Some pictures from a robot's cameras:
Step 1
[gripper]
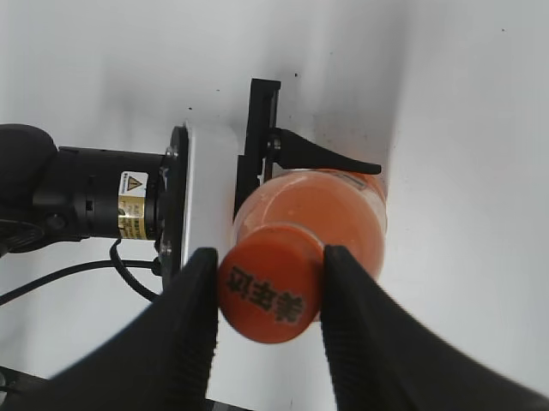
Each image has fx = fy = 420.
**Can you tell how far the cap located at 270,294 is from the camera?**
10.6 centimeters.

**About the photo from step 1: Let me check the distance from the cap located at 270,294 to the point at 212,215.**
8.2 centimeters.

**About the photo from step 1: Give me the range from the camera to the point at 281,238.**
10.9 centimeters.

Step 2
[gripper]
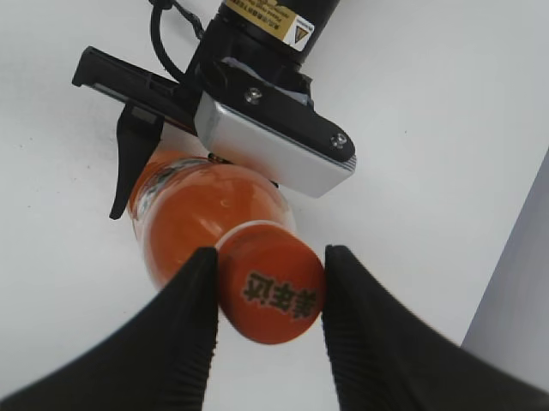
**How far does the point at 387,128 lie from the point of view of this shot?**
39.3 centimeters.

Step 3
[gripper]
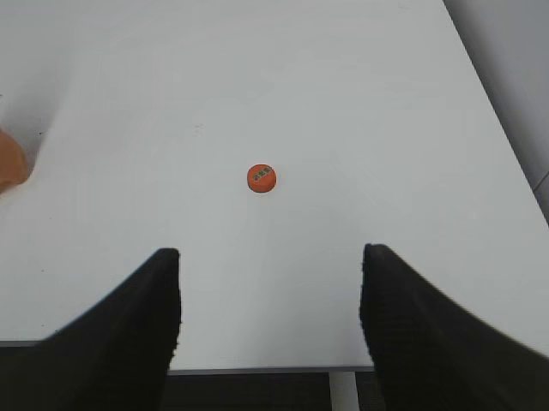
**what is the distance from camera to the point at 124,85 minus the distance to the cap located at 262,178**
10.3 centimeters.

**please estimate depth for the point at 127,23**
58.8 centimeters.

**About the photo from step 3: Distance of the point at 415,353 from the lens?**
8.2 centimeters.

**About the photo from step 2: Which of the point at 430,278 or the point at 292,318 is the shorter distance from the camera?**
The point at 292,318.

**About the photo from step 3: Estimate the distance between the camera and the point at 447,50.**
52.9 centimeters.

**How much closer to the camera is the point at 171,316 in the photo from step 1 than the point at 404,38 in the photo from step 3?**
46.4 centimeters.

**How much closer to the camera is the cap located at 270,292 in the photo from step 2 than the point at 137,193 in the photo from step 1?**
13.1 centimeters.

